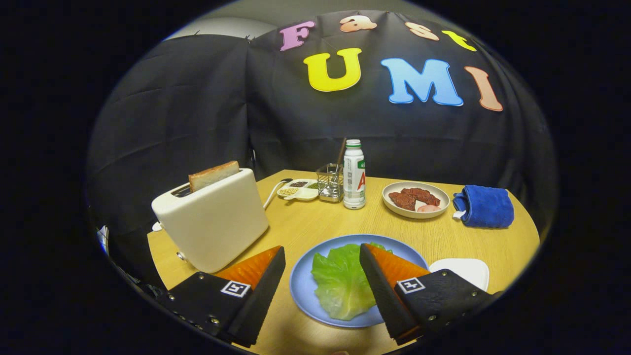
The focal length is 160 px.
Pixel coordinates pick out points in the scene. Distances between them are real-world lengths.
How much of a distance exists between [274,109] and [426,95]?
2.735 ft

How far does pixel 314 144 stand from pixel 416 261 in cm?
75.3

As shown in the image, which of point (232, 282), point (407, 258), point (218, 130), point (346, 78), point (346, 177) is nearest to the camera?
point (232, 282)

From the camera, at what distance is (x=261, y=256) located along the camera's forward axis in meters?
0.116

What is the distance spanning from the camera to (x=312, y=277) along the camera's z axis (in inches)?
8.52

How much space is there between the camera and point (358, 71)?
1.935 feet

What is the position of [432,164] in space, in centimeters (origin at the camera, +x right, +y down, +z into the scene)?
(50.9, -9.9, 60.4)

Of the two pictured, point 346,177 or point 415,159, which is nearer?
point 346,177

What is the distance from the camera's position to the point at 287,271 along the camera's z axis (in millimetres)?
244

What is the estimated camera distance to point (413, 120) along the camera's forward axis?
1.891ft

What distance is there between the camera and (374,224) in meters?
0.362

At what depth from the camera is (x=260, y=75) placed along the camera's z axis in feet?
2.621

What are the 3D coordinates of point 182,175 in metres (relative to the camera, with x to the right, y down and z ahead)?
(-0.726, -0.052, 0.617)

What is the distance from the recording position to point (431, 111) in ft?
1.708

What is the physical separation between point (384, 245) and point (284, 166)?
0.818m

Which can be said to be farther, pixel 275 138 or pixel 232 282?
pixel 275 138

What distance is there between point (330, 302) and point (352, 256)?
101mm

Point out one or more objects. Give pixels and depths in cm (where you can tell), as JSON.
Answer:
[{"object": "white plastic bottle", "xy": [354, 175], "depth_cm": 40.1}, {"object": "wire cutlery holder", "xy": [330, 184]}, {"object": "crinkled green lettuce leaf", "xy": [340, 281], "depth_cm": 19.0}, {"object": "folded blue cloth", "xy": [484, 206]}, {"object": "cream-white toaster", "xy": [212, 222], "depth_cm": 21.6}, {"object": "white tray", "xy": [464, 271]}]
